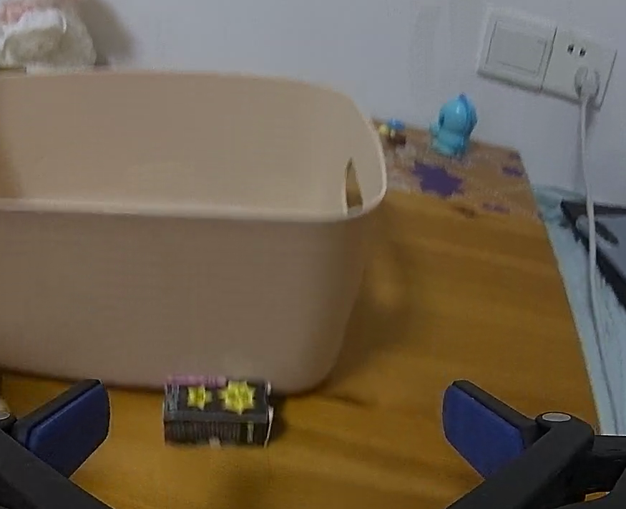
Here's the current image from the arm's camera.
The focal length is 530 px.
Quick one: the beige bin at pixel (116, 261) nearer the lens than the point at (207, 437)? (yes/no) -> Yes
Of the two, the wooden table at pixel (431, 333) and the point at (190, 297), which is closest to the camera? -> The point at (190, 297)
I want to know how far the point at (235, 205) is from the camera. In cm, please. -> 40.7 cm
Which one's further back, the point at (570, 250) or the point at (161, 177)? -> The point at (570, 250)
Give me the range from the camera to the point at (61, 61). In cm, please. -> 60.1 cm
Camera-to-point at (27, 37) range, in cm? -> 54.5 cm
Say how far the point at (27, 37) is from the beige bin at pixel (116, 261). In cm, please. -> 50.7 cm
